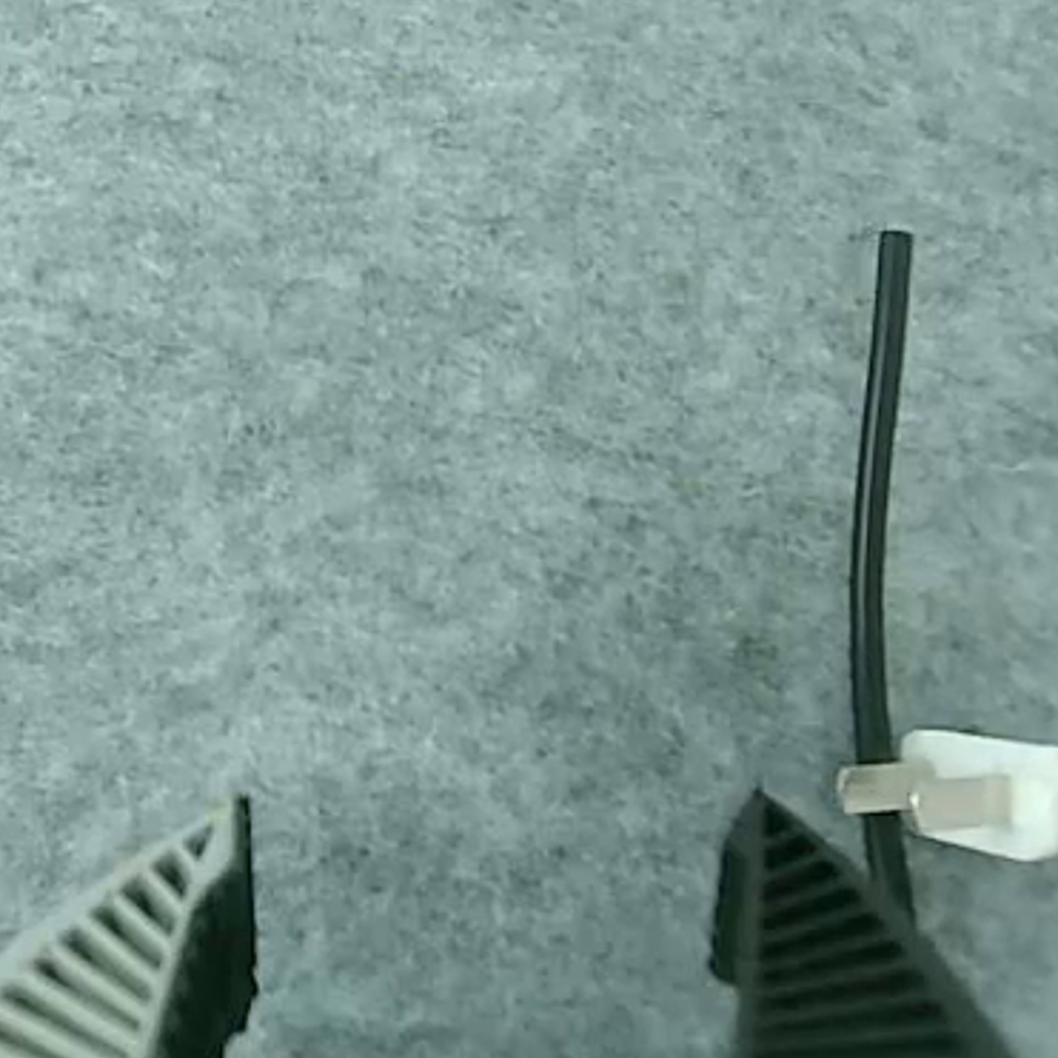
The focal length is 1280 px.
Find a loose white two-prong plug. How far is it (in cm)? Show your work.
Position in the image: (1016, 797)
Endpoints: (1014, 860), (1024, 743)
Span in the image = √((1024 − 1014)² + (860 − 743)²) = 117 px
Physical span ≈ 1.5 cm
Depth = focal length × physical span / span in the image = 1280 × 1.5 / 117 = 16.4 cm
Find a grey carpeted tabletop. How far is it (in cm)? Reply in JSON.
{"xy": [192, 355], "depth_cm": 20.6}
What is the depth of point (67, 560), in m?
0.19
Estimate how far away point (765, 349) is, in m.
0.22
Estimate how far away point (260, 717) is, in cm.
18.0
